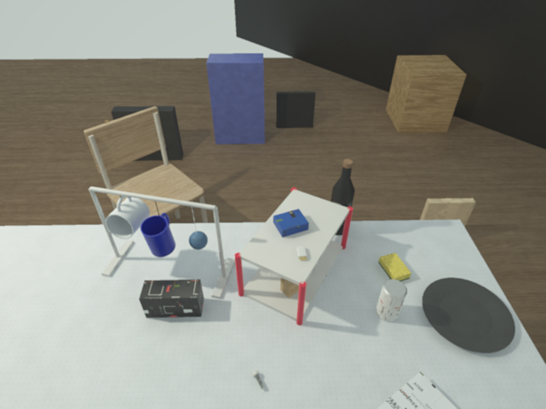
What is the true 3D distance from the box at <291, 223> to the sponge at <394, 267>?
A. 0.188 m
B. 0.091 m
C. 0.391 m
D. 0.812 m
C
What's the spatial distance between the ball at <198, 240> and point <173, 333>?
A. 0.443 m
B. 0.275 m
B
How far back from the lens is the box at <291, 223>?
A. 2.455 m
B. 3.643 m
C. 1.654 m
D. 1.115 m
D
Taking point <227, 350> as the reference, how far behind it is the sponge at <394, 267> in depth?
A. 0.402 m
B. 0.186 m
B
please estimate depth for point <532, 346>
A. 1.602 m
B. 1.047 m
B
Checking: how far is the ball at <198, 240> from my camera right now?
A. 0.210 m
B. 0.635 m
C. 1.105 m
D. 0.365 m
C
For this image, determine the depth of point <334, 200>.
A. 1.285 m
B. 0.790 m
A
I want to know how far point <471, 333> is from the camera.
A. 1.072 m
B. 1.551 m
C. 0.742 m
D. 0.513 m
A
